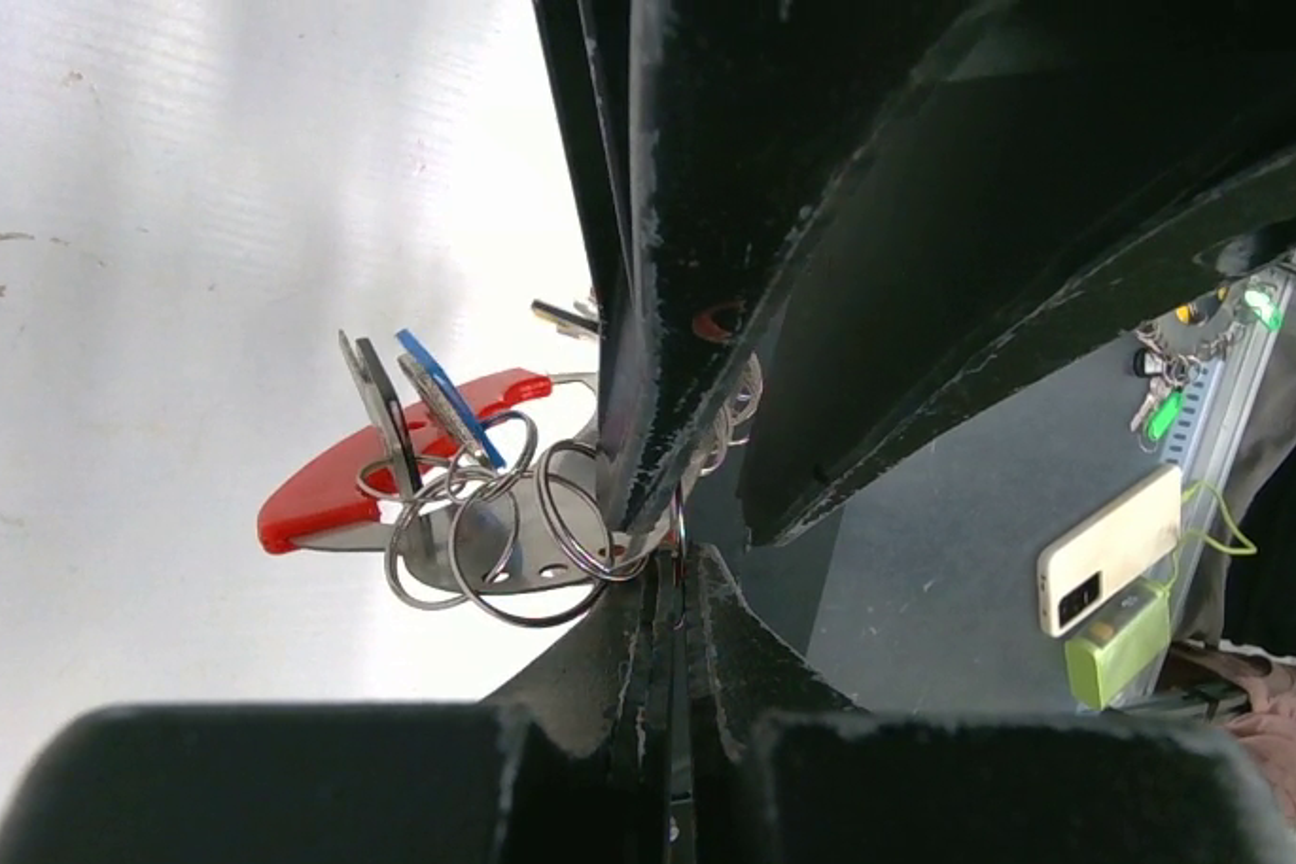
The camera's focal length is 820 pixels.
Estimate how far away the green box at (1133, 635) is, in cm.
70.8
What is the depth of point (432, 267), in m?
0.328
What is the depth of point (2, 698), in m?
0.293
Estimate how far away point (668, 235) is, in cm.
6.1
